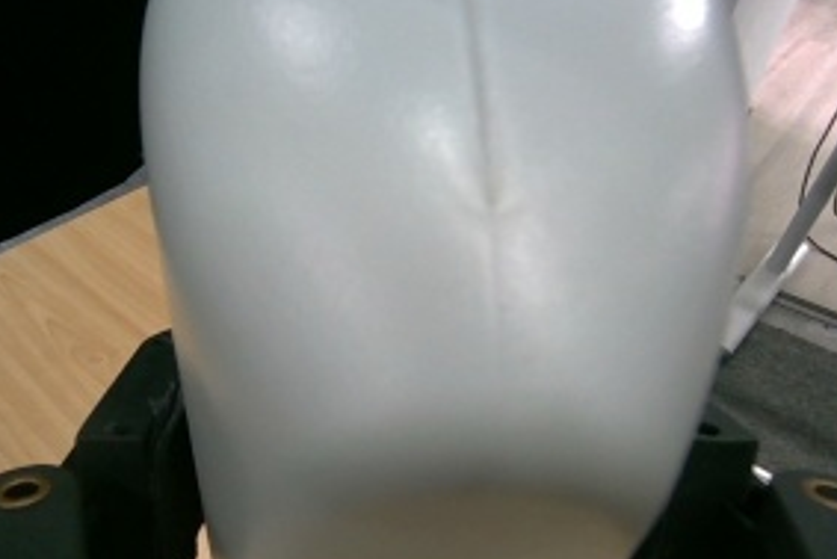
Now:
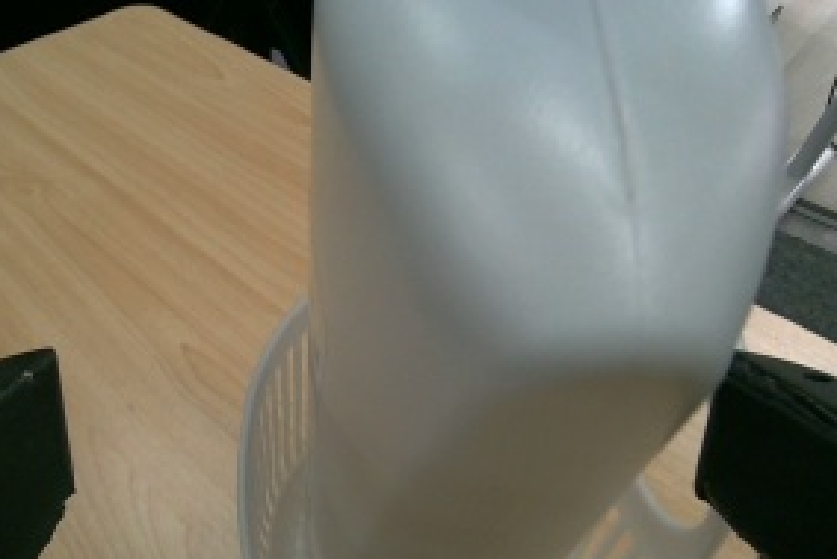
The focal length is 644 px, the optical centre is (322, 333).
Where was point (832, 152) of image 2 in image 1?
[808, 245]
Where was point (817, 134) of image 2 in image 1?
[793, 230]
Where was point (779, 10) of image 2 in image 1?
[751, 111]
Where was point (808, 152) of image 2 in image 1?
[786, 246]
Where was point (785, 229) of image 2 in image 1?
[768, 321]
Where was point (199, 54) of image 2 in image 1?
hidden
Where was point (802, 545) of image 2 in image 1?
on the gripper
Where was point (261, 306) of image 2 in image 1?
hidden
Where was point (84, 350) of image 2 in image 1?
hidden
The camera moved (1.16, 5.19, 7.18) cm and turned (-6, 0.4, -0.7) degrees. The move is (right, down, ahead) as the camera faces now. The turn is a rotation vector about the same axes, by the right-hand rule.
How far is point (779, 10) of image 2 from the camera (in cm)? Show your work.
In image 1: (751, 111)
Lens distortion: small
Corrected for the turn = (751, 111) rotated by (6, -0.4, 0.7) degrees = (766, 39)
Shift in y = 39 - 10 = 29 px
Pixels from centre = 39 - 333 = -294 px
Depth = (focal length * move down - pixels from centre * move ahead) / shift = (644 * 5.19 - (-294) * 7.18) / 29 = (3342.36 - (-2110.92)) / 29 = 5453.28 / 29 = 188.0 cm
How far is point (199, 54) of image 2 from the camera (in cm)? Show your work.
In image 1: hidden, so can't triangulate
Depth: about 47.5 cm
